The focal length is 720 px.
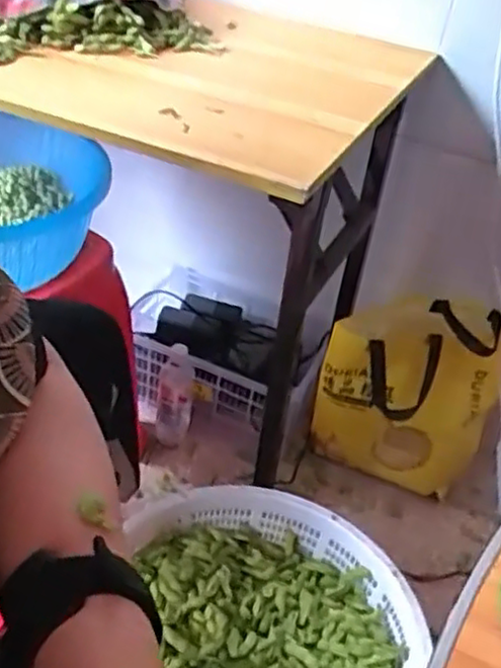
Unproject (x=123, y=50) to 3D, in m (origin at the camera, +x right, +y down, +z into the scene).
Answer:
(-0.170, -0.379, 0.963)

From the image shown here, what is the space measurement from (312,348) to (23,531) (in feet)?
4.356

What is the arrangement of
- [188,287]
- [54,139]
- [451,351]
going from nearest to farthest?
[54,139] → [451,351] → [188,287]

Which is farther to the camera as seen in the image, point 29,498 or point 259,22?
point 259,22

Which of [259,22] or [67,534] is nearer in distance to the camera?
[67,534]

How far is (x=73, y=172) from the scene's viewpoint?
1.076 m

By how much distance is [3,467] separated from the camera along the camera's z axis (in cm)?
31.1

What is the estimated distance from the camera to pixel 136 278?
1590 mm

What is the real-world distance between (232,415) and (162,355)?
178 mm

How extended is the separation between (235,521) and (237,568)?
7.2 centimetres

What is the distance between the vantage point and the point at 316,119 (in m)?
0.889

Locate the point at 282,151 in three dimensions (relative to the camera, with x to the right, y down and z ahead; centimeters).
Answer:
(3.5, -20.5, 82.1)

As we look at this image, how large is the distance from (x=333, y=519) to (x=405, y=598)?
5.41 inches

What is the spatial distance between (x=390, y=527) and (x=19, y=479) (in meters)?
1.157

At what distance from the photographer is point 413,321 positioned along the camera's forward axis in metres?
1.302

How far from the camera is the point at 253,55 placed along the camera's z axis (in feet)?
3.414

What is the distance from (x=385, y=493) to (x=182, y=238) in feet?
2.200

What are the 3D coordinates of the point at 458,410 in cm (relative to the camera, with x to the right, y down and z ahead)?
(37.5, 13.9, 132.7)

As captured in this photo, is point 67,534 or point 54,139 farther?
point 54,139

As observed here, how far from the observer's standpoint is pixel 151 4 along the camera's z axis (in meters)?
1.034

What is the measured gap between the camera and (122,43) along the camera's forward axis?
38.47 inches

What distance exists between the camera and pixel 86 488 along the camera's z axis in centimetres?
31.0

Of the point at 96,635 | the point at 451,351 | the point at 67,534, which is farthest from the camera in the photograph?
the point at 451,351
